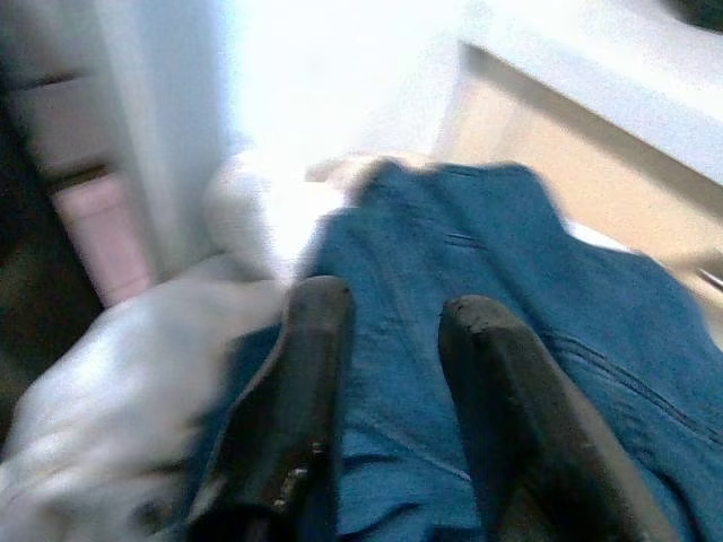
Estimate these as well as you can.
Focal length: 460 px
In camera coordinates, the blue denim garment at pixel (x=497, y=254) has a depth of 9.4 inches.
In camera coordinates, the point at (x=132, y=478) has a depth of 6.3 inches.
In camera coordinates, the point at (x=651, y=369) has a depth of 8.8 inches.
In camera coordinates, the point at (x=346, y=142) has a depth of 13.5 inches.
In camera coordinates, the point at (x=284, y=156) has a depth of 11.8 inches.
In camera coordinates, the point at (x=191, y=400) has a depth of 7.0 inches.
